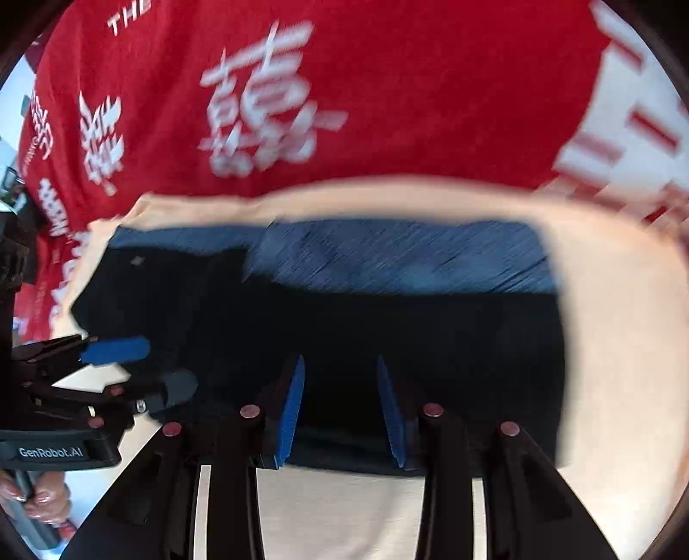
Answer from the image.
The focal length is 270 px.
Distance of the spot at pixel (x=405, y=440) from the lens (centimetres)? 6.8 cm.
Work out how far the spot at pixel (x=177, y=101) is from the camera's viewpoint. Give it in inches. 8.0 in.
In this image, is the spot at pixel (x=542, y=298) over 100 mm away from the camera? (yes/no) Yes.
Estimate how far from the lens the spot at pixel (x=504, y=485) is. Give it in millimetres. 45 mm.
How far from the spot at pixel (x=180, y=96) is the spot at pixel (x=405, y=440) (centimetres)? 35.5 cm.
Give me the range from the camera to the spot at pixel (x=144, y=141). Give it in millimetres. 253 mm.
